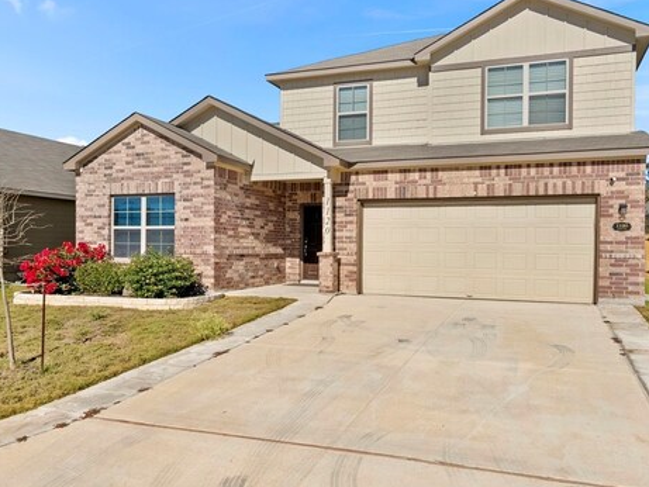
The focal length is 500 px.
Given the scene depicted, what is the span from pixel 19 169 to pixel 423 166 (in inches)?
578

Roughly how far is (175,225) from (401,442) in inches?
402

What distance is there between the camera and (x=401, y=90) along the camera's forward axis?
14.2 m

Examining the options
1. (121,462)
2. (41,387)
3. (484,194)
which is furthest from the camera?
(484,194)

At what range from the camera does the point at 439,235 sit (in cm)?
1252

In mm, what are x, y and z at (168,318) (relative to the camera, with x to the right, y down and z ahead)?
(-2982, 1434, 9434)

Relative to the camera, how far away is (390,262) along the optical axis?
12891 millimetres

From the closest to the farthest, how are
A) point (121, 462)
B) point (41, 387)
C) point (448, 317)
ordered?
1. point (121, 462)
2. point (41, 387)
3. point (448, 317)

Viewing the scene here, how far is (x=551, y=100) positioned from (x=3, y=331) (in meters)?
12.9

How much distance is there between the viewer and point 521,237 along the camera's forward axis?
1196 centimetres

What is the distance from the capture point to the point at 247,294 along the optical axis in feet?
40.5

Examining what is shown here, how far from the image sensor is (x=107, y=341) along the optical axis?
7729 millimetres

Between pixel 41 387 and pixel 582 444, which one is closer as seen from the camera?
pixel 582 444

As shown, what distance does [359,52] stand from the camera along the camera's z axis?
16.2m

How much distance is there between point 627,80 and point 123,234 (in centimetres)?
1334

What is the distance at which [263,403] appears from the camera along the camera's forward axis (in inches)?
198

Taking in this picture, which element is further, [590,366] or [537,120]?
[537,120]

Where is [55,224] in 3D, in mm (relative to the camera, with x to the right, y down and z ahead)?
(-9809, -695, 17964)

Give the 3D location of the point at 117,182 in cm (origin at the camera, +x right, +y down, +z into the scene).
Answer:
(-564, -167, 1347)

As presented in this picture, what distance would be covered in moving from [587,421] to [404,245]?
840 centimetres

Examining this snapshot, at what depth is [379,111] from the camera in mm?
14385

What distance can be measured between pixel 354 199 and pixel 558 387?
8.20 metres

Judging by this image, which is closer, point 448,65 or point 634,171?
point 634,171
